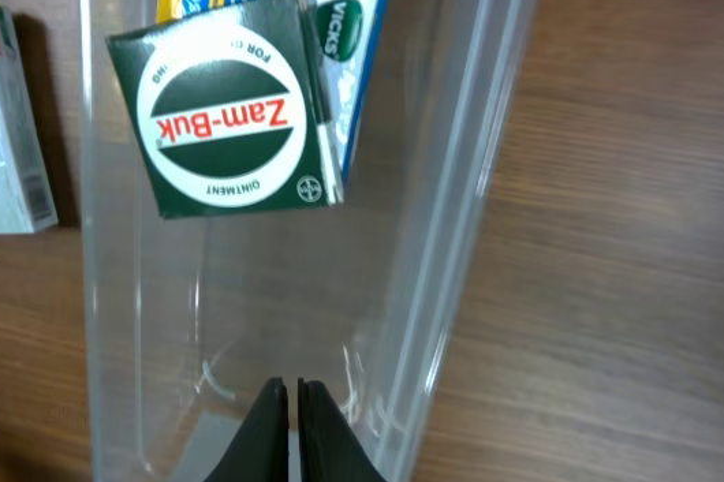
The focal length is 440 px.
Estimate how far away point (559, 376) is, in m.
0.254
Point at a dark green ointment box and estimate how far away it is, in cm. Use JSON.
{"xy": [217, 68], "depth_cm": 13.5}
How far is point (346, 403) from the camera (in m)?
0.278
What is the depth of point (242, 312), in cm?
26.8
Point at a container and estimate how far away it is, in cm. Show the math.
Location: (309, 294)
Endpoints: (84, 237), (474, 237)
Span in the image = 474 - 84 = 390 px
True span ≈ 22.9 cm
Distance = focal length · true span / span in the image = 440 · 22.9 / 390 = 25.8 cm
